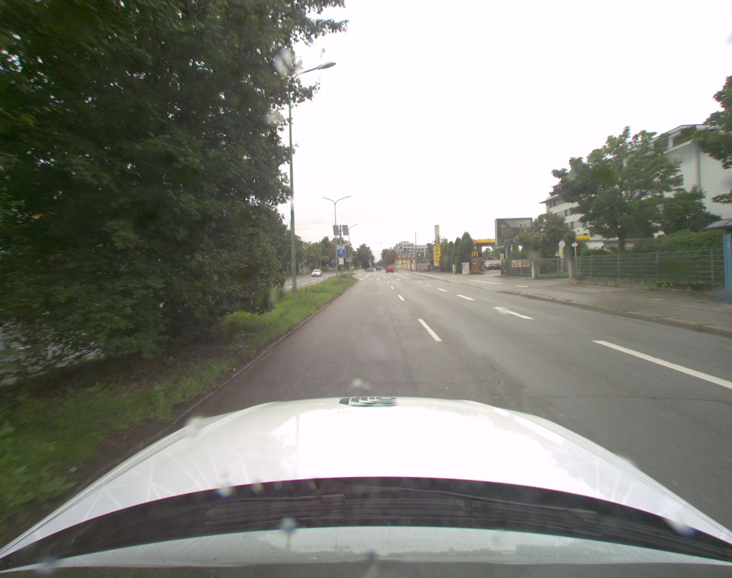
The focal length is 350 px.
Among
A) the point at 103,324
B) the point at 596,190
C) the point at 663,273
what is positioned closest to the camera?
the point at 103,324

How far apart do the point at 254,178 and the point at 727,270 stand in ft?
46.6

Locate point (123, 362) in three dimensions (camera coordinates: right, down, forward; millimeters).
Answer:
(-3048, 900, 4463)

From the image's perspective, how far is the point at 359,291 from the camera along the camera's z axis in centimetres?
2286

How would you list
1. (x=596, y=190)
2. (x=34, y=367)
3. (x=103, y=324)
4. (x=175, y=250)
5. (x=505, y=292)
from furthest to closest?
(x=505, y=292)
(x=596, y=190)
(x=34, y=367)
(x=175, y=250)
(x=103, y=324)

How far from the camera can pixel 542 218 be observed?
33005 millimetres

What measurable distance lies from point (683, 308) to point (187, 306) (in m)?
13.7

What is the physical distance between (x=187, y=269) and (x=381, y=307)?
9.45 m

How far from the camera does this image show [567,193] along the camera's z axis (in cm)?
1924

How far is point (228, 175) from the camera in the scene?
4899 millimetres

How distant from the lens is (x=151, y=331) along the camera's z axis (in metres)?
4.25

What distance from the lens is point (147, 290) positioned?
4.05 metres

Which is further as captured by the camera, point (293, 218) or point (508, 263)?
point (508, 263)

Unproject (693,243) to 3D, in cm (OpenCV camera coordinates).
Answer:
(1326, -185, 1419)

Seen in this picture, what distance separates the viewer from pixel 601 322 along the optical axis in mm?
9783

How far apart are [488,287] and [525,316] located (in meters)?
15.8

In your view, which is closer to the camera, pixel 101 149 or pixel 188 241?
pixel 101 149

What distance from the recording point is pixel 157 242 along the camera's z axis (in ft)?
14.6

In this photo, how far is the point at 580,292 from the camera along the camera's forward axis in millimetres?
17632

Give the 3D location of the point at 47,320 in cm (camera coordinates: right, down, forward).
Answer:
(-330, 32, 364)

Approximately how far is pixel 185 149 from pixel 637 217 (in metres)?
21.1

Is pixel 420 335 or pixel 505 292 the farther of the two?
pixel 505 292

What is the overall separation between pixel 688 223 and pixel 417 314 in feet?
128
